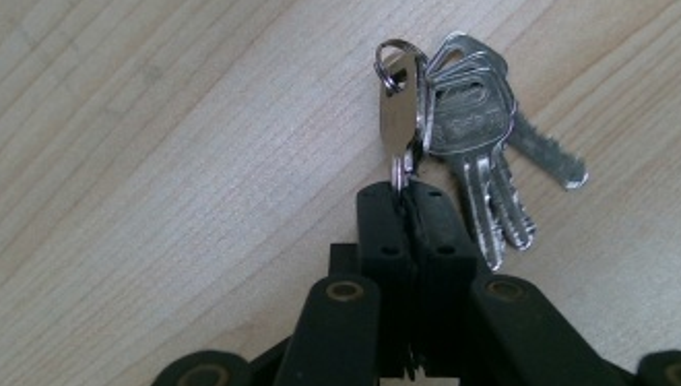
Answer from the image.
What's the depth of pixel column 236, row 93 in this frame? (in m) about 0.12 meters
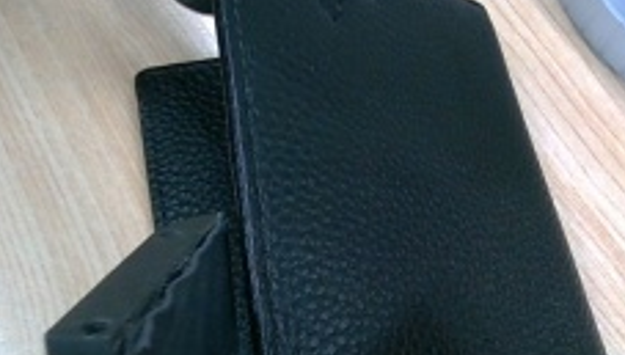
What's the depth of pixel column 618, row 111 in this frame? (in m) about 0.17 meters
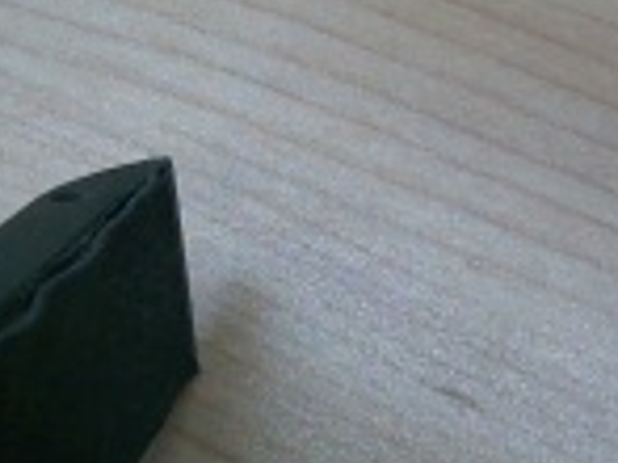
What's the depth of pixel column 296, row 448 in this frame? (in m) about 0.10 meters
